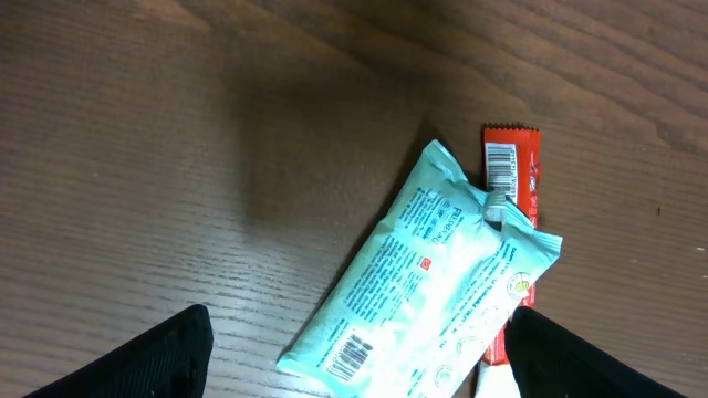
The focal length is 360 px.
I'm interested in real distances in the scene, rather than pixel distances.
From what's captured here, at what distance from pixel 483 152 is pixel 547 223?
55mm

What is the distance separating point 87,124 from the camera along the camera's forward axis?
160 millimetres

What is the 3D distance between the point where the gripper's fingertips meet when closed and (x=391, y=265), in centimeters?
7.0

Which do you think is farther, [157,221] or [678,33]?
[678,33]

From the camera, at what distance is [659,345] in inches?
8.43

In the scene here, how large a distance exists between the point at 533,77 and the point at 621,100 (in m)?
0.054

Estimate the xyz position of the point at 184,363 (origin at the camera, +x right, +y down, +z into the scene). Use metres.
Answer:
(-0.041, 0.039, 0.084)

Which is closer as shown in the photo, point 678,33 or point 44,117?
point 44,117

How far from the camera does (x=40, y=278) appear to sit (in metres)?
0.163

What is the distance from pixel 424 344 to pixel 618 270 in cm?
12.8

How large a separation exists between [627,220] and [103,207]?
0.900 feet

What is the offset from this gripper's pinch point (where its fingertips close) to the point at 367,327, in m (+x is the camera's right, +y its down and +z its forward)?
(0.006, 0.025, 0.070)

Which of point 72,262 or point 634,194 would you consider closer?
point 72,262

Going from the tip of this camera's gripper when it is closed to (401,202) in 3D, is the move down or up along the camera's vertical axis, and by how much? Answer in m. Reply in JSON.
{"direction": "up", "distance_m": 0.032}

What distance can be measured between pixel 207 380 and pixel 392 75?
17.8 cm

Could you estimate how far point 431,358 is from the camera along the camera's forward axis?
171 mm

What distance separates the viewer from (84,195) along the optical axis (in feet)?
0.533

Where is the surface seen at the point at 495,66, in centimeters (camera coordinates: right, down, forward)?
(7.1, -6.8, 18.4)

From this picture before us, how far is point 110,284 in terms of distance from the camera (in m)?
0.168

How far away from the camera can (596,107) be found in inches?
7.64

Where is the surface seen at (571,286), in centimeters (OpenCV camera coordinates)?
(12.1, 4.9, 20.2)

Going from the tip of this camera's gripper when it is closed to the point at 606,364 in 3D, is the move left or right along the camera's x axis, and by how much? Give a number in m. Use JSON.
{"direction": "right", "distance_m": 0.046}

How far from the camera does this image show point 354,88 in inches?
6.90

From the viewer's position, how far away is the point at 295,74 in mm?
171

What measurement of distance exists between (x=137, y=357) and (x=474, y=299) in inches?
5.41
